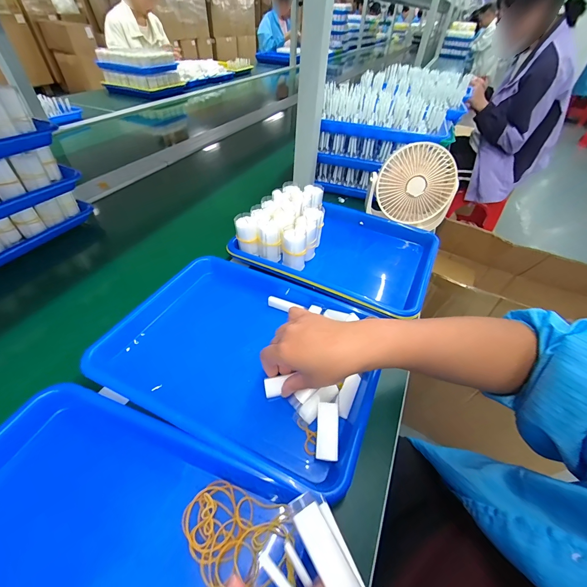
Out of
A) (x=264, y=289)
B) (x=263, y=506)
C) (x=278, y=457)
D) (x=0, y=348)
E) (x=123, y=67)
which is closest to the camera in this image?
(x=263, y=506)

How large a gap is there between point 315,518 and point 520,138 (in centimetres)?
148.3

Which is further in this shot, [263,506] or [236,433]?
[236,433]

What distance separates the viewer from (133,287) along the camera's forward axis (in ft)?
2.295

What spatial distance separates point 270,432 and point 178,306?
0.237 m

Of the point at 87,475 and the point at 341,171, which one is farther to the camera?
the point at 341,171

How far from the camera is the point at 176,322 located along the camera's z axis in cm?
42.8

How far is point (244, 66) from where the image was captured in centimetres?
173.8

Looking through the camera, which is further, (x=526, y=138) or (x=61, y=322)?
(x=526, y=138)

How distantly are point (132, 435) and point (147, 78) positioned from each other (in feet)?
4.967

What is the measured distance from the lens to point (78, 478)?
28.8 cm

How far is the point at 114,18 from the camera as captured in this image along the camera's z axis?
1.457m

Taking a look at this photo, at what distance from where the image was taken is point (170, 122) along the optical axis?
1409 mm

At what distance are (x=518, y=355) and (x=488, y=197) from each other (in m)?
1.409

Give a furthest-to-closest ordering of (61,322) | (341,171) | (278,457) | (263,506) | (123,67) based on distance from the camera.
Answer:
(123,67) > (341,171) > (61,322) > (278,457) > (263,506)

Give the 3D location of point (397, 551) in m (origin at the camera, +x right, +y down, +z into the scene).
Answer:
(0.133, 0.332, 0.369)

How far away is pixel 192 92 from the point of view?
1.476m

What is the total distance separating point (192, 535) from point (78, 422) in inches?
6.58

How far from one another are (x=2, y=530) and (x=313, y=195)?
57.6cm

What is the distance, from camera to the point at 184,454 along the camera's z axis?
296 millimetres

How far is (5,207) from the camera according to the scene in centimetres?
45.8

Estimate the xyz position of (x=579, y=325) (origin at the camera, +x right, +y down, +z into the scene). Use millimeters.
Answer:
(267, 30, 268)

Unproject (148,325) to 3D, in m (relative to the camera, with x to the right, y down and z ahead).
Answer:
(-0.206, 0.046, 0.409)
